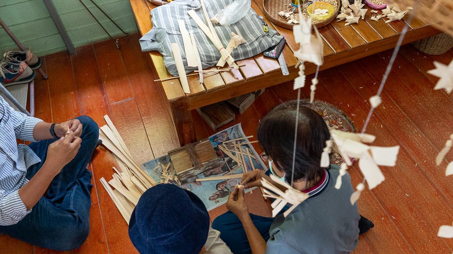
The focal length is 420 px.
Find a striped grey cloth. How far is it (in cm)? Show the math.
Pixel: (205, 44)
Edge pixels: (145, 33), (277, 33)
Apparent size = 277 - 145 = 132 px
True size: about 58.0 cm
Distance = focal length * true size / apparent size = 420 * 58.0 / 132 = 184.5 cm
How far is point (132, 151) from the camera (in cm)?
200.8
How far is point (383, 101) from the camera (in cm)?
214.7
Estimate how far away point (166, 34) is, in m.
1.843
